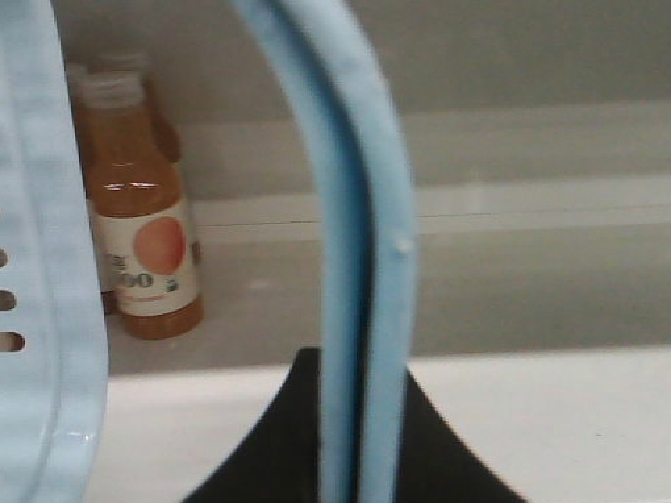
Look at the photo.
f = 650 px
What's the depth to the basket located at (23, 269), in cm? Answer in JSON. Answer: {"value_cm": 24.1}
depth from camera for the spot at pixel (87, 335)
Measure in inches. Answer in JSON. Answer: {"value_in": 10.0}
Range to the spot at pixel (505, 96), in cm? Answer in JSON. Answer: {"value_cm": 59.4}
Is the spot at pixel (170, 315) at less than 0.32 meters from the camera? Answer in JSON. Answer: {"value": false}
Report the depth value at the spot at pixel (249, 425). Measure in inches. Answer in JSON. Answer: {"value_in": 16.2}
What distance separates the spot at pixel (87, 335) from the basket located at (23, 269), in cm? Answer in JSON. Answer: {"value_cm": 3.4}
